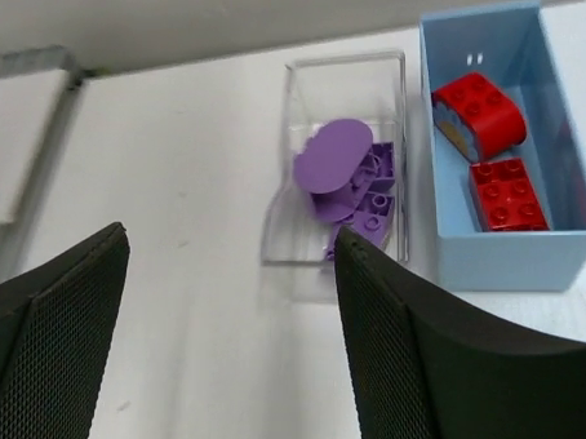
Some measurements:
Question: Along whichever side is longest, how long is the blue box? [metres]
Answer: 0.180

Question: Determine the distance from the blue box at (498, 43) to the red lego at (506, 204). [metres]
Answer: 0.118

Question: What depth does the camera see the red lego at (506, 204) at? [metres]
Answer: 0.302

